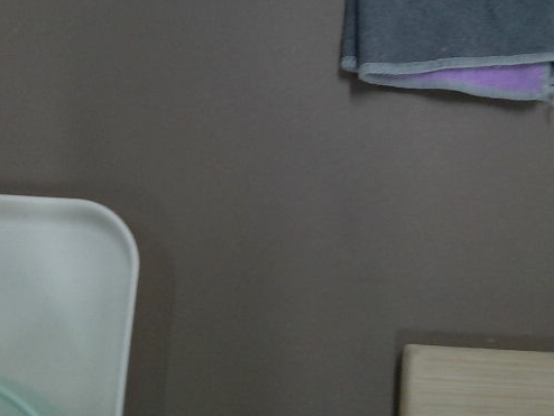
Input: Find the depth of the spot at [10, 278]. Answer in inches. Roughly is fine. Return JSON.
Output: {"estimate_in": 11}
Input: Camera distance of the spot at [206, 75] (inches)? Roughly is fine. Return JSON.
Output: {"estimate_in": 12}
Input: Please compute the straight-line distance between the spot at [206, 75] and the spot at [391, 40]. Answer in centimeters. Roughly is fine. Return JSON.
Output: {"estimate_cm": 11}
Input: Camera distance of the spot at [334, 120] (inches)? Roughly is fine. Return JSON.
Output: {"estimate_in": 11}
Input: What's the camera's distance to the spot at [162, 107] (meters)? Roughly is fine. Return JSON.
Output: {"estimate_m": 0.29}
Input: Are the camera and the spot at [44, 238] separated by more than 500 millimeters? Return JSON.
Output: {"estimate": false}
